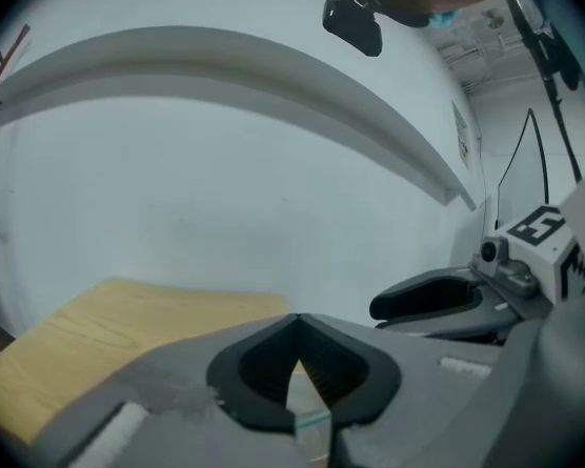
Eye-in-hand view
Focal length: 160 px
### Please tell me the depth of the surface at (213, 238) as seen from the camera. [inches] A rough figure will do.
17

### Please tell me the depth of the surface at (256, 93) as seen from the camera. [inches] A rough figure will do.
16

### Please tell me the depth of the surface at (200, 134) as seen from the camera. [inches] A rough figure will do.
15

